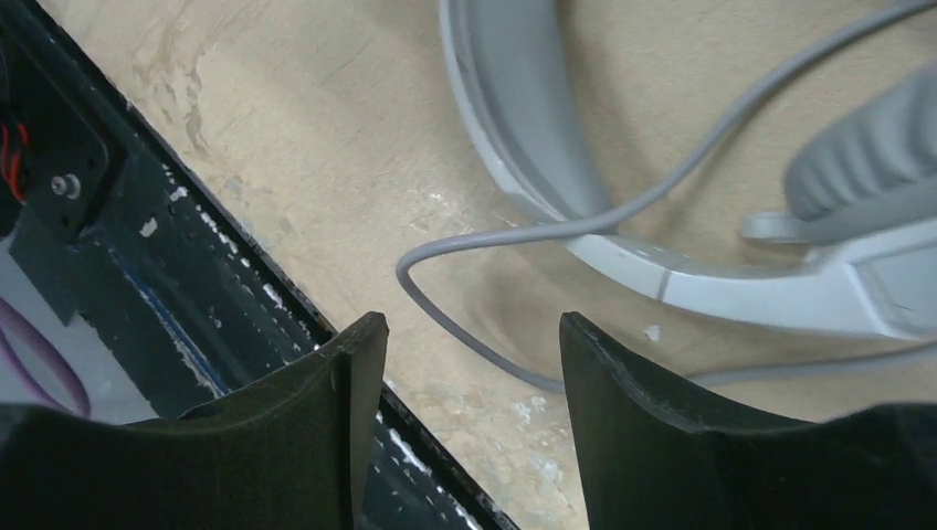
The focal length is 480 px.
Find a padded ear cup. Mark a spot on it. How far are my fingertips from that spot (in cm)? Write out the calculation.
Where the fingertips would meet: at (472, 322), depth: about 15.0 cm
Padded ear cup: at (860, 182), depth: about 8.6 cm
Forward = object depth - fingertip depth = 8.6 - 15.0 = -6.4 cm
Right of the fingertips: about 7.1 cm
Down from the fingertips: about -3.2 cm
Distance = sqrt(forward^2 + right^2 + down^2) = sqrt((-6.4)^2 + 7.1^2 + (-3.2)^2) = 10.1 cm
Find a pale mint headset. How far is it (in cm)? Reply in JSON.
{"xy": [856, 292], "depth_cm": 8.8}
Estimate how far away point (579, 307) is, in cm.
17.4
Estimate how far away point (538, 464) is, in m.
0.19
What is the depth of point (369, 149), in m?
0.20
